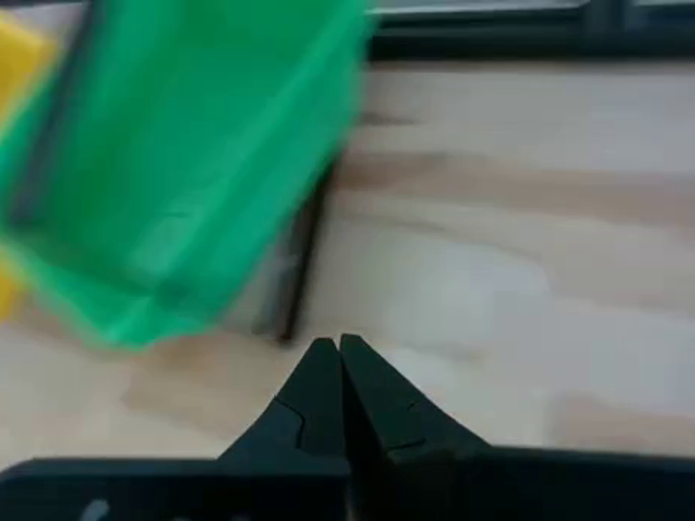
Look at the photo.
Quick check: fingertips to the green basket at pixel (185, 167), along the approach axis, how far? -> 17.9 cm
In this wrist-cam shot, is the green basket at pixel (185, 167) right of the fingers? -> no
